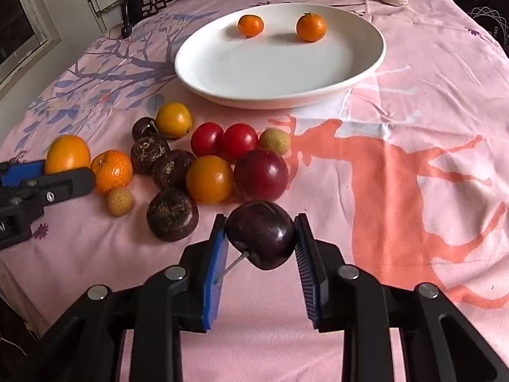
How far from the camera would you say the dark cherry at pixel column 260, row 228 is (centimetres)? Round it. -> 10
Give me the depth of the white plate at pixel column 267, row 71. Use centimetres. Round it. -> 30
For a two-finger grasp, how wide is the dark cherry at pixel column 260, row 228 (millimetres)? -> 30
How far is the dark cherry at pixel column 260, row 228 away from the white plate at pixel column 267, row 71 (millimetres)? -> 236
